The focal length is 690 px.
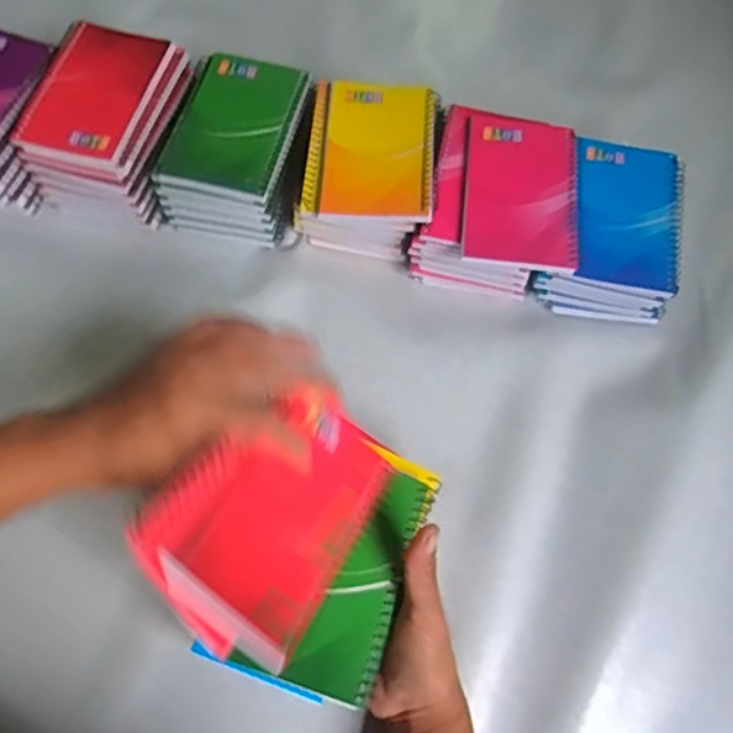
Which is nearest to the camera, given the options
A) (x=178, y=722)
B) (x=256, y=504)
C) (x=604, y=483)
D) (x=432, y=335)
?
(x=256, y=504)

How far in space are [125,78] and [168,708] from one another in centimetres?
47.4

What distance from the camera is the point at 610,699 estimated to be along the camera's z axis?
42.7 cm

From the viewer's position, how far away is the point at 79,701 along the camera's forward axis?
418 millimetres

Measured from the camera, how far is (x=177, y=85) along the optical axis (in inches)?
21.68

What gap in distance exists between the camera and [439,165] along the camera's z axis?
20.38 inches

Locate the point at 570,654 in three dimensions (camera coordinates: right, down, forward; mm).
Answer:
(129, 182, 435)

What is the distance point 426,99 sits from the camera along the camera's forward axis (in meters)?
0.539

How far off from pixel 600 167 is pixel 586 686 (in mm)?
371

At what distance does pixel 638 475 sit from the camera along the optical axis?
0.475m

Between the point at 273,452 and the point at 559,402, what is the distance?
0.235 meters

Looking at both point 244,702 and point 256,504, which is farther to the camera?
point 244,702

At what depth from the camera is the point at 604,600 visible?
448 mm

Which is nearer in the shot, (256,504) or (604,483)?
(256,504)

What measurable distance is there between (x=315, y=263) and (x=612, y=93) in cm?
32.7

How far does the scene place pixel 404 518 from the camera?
0.411 metres

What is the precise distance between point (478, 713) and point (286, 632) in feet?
0.492

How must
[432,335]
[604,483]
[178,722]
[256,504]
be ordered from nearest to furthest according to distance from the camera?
[256,504] < [178,722] < [604,483] < [432,335]

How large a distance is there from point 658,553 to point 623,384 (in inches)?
4.77

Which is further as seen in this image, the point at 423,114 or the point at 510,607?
the point at 423,114

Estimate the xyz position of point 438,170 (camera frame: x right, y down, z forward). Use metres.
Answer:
(0.054, -0.147, 0.517)

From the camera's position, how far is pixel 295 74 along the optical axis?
55.2 centimetres

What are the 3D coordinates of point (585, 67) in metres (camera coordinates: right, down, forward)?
(0.206, -0.281, 0.647)
